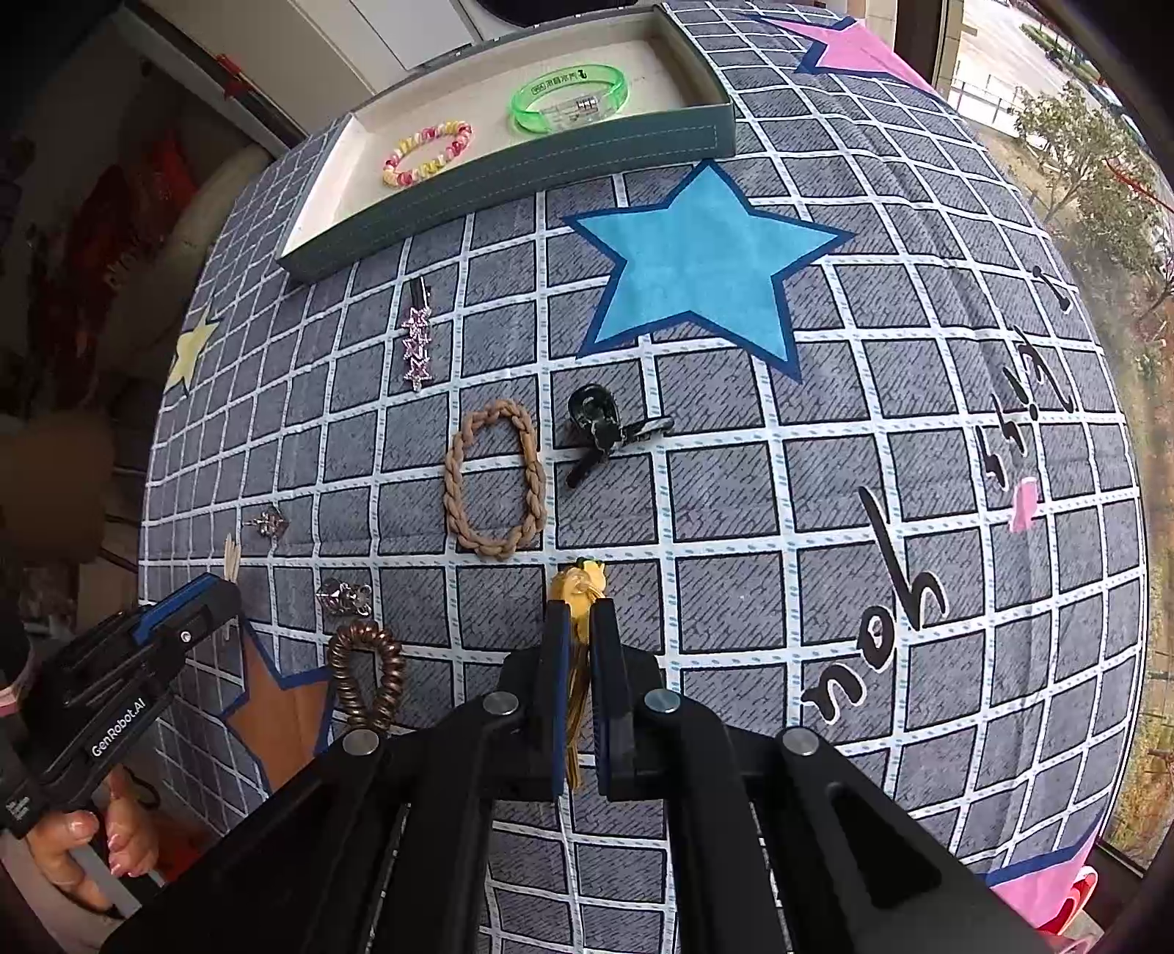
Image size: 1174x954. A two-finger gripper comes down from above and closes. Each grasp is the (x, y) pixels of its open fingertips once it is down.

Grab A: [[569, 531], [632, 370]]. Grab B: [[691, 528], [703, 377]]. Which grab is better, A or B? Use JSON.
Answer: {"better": "A", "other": "misses"}

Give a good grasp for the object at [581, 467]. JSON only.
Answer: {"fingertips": [[566, 375], [654, 496]]}

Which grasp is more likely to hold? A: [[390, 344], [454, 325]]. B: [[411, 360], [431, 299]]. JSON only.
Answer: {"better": "A", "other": "too_narrow"}

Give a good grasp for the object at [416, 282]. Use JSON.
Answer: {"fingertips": [[393, 339], [451, 318]]}

